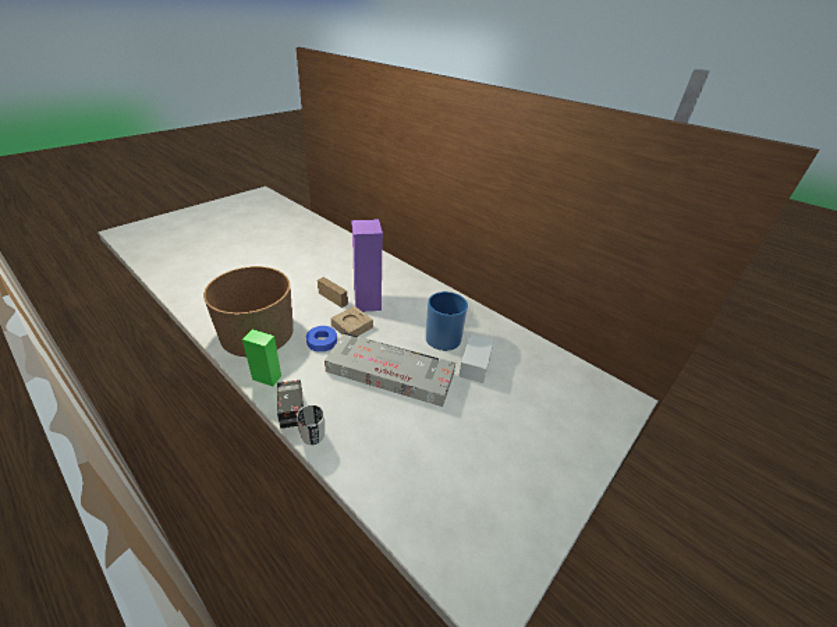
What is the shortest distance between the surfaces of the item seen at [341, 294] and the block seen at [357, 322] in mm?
37 mm
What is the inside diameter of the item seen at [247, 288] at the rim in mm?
167 mm
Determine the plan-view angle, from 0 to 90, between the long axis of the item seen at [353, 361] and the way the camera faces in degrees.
76 degrees
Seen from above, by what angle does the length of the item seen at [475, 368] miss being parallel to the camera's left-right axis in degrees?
73 degrees
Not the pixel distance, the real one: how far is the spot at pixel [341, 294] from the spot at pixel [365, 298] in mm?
60 mm
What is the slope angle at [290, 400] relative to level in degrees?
0 degrees
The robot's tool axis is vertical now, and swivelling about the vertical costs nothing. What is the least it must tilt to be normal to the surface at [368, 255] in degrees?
90 degrees
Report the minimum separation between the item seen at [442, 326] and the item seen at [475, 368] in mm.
19 mm
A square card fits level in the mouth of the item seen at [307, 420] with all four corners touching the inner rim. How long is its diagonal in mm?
44 mm
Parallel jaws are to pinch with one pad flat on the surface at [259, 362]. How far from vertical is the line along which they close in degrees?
90 degrees
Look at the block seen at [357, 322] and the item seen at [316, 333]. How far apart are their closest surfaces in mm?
13 mm
